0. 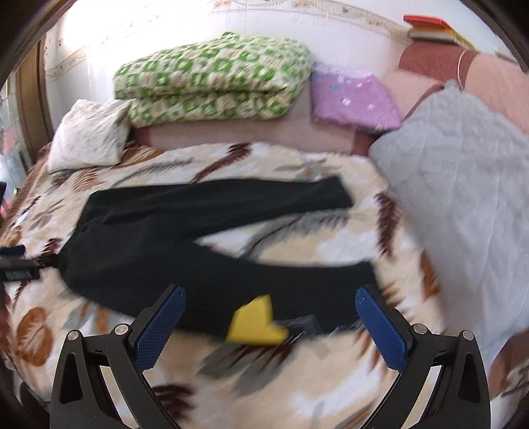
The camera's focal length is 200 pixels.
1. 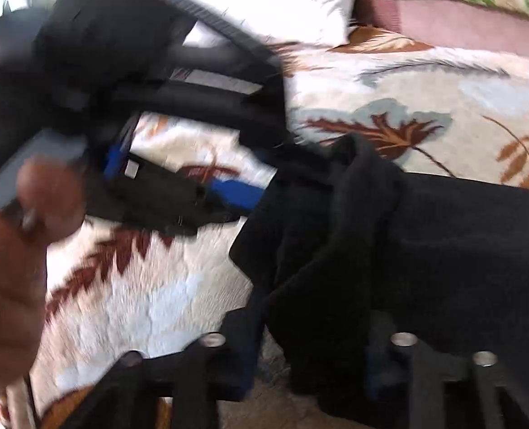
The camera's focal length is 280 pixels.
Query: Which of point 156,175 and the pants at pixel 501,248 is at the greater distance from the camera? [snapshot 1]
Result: Between the pants at pixel 501,248 and point 156,175, the one that lies farther from the camera is point 156,175.
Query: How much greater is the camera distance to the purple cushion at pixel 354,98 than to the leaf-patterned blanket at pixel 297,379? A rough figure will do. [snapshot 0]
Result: Taking the leaf-patterned blanket at pixel 297,379 as the reference, the purple cushion at pixel 354,98 is farther away by 29 centimetres.
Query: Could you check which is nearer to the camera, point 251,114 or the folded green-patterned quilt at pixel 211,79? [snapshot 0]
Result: Of the folded green-patterned quilt at pixel 211,79 and point 251,114, the one nearer the lens is the folded green-patterned quilt at pixel 211,79.
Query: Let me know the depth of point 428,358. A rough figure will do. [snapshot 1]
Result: Point 428,358 lies at roughly 6 centimetres from the camera.
